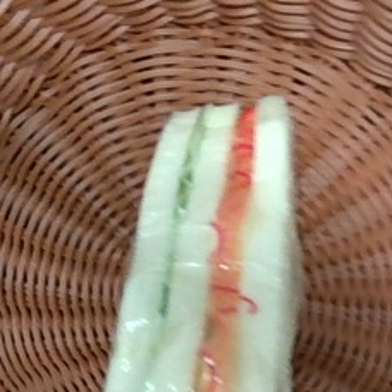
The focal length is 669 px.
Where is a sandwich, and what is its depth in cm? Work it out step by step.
Pixel: (200, 329)
Edge pixels: (117, 315), (293, 349)
Apparent size = √((293 - 117)² + (349 - 315)²) = 179 px
Actual size ≈ 5.4 cm
Distance from the camera = focal length · actual size / apparent size = 669 · 5.4 / 179 = 20.2 cm
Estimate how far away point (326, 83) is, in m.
0.264
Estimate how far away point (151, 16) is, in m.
0.257
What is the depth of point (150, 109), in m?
0.269
